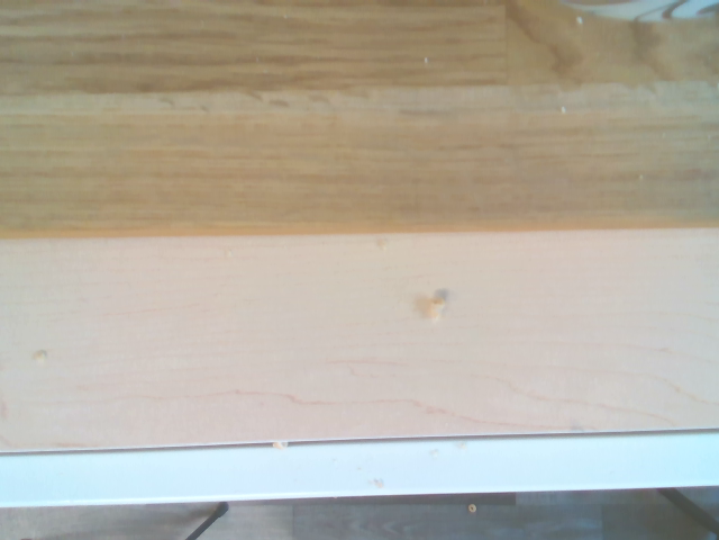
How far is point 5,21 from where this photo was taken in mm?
246

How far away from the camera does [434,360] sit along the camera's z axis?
0.258 m

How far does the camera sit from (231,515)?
72.1 cm
